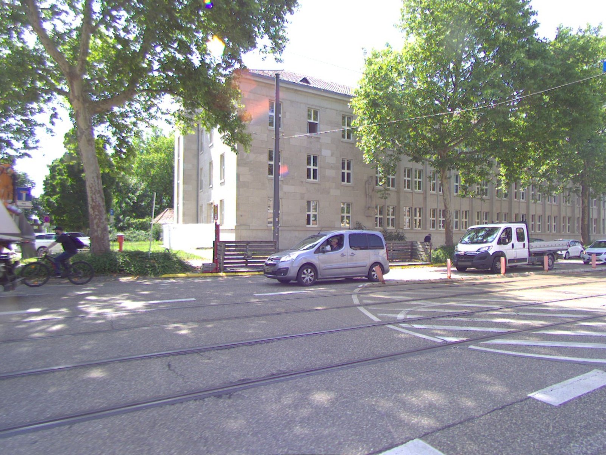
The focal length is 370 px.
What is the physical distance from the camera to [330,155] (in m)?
30.4

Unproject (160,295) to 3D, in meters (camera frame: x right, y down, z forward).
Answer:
(-3.39, 1.55, 8.94)

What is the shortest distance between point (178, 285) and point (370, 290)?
5.53 m

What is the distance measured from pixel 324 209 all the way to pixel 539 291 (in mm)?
20830

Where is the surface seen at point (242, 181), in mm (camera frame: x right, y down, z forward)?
(-4282, -3156, 26799)

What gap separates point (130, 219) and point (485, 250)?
5198 centimetres

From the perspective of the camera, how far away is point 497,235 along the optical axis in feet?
53.5

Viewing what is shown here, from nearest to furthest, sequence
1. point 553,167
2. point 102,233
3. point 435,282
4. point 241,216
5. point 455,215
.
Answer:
point 435,282 → point 102,233 → point 241,216 → point 553,167 → point 455,215

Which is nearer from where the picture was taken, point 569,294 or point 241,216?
point 569,294

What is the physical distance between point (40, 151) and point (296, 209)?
17.1 m

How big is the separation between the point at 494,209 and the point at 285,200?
2584 centimetres

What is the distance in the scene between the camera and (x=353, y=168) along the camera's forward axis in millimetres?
31397

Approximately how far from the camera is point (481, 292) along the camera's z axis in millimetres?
9725

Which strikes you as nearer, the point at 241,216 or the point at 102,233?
the point at 102,233

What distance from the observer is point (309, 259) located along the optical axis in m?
11.7

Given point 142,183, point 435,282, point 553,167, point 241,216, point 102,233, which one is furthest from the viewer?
point 142,183

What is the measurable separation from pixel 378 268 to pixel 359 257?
0.94m

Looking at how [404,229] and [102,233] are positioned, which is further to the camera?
[404,229]

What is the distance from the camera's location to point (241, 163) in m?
26.8

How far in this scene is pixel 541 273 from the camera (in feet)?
48.2

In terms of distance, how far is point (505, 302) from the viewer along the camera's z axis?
27.1ft

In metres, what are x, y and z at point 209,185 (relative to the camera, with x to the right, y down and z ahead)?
(-8.21, -3.56, 32.88)

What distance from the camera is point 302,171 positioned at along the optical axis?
1145 inches
